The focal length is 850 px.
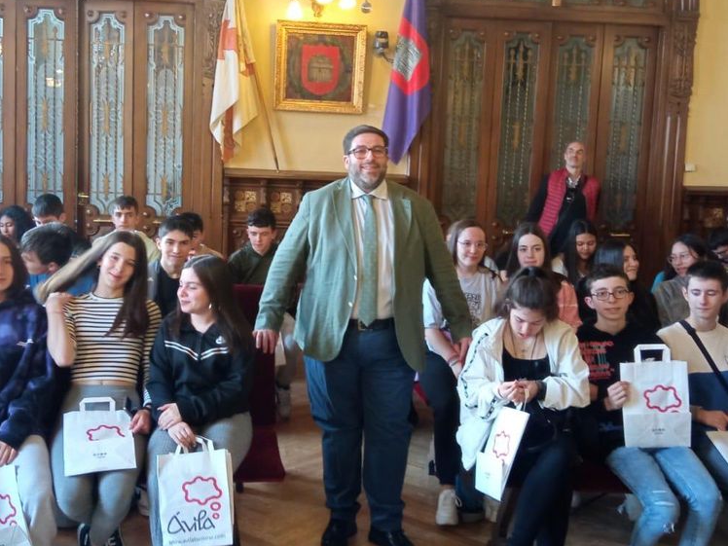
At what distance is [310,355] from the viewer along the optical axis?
3250 millimetres

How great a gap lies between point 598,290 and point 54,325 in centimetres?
207

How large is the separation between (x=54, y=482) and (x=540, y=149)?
17.4 feet

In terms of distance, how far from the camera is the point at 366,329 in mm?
3253

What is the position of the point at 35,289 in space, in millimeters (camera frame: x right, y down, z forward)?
(-1353, 69, 3448)

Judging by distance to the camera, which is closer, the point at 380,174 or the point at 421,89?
the point at 380,174

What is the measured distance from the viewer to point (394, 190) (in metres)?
3.32

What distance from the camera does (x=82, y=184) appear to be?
266 inches

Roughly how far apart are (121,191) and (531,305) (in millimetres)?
4589

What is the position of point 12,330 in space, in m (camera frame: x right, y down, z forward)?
(-1.27, 0.21, 3.01)

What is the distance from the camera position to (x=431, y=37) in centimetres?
685

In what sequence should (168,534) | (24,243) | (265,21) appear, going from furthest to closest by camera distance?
(265,21)
(24,243)
(168,534)

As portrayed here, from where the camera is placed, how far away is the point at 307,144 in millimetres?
6857

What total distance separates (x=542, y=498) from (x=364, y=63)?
4504 millimetres

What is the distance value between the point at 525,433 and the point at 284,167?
416 centimetres

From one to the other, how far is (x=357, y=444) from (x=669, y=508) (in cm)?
116

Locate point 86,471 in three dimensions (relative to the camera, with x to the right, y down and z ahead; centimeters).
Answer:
(-94, 67, 285)

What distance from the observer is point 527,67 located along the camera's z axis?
713 centimetres

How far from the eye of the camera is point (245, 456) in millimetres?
3176

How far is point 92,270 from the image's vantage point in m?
3.35

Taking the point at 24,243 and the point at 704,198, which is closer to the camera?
the point at 24,243

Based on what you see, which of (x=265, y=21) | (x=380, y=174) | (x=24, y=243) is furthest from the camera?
(x=265, y=21)
